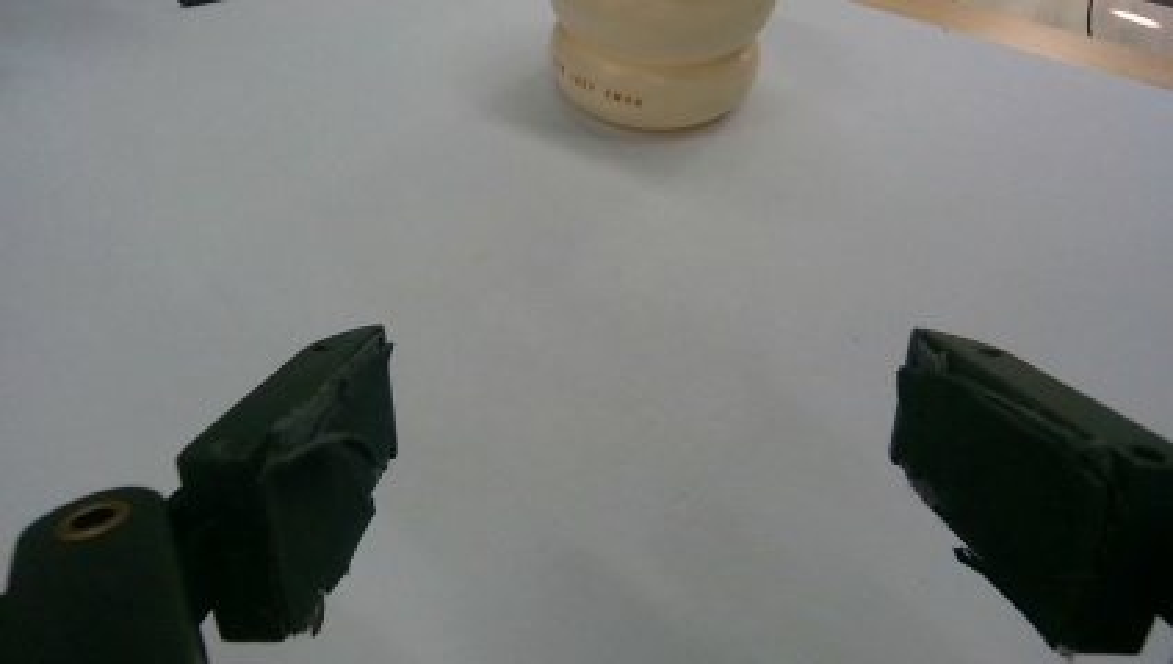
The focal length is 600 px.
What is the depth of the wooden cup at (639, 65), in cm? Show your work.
Actual size ≈ 9.3 cm
Opposite edges: (554, 65), (756, 65)
Size in pixels = 756 - 554 = 202 px
Depth = focal length * actual size / size in pixels = 600 * 9.3 / 202 = 27.6 cm
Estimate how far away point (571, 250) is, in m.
0.239
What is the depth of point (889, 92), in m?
0.309
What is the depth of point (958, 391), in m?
0.079
